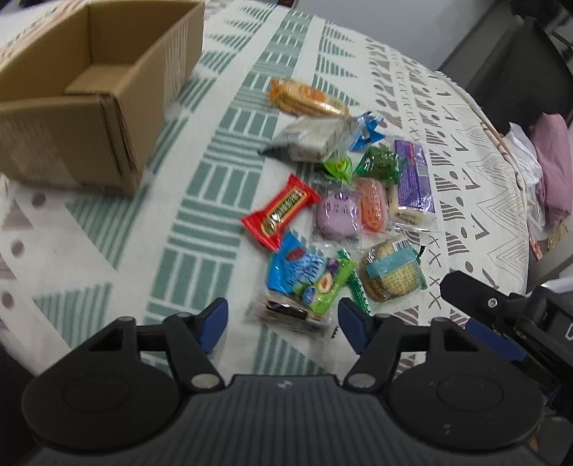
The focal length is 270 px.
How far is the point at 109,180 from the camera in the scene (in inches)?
5.76

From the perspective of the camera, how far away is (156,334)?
84 millimetres

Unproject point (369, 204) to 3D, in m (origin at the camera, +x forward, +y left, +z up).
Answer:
(0.229, -0.076, 0.031)

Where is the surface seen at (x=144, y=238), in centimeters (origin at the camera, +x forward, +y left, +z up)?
(17.6, 10.1, 0.0)

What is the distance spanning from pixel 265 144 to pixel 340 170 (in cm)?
7.3

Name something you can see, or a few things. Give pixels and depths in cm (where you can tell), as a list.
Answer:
- red bar (281,212): 19.7 cm
- blue packet (294,267): 18.1 cm
- long purple roll (414,179): 25.2 cm
- purple cake (338,214): 20.8 cm
- cracker pack (392,275): 19.9 cm
- dark chair (519,71)

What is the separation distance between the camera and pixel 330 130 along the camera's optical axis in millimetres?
209

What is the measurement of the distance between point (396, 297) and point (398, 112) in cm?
28.8

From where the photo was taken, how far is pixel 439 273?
0.240 m

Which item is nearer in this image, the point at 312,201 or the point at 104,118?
the point at 104,118

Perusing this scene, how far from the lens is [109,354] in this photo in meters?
0.061

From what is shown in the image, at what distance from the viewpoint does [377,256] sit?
0.673 feet

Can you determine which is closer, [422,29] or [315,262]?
[315,262]

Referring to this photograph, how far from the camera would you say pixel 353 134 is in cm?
22.1

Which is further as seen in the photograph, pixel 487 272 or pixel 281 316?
pixel 487 272

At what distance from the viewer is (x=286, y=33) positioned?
36.8 cm

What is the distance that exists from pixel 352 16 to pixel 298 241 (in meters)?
1.514

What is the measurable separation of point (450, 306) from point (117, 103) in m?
0.316
